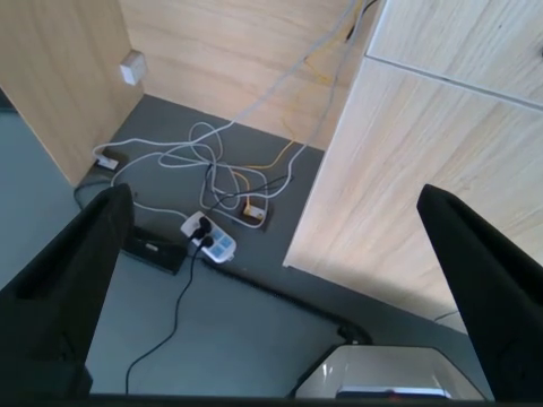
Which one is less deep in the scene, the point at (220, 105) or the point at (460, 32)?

the point at (460, 32)

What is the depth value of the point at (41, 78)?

0.859 m

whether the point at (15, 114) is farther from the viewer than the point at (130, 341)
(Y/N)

Y

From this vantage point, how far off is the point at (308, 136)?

1.211 m

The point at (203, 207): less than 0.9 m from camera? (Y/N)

N

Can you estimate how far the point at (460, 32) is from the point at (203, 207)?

0.839 m

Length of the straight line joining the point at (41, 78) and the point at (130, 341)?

0.673 m

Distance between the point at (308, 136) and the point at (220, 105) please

0.302 m

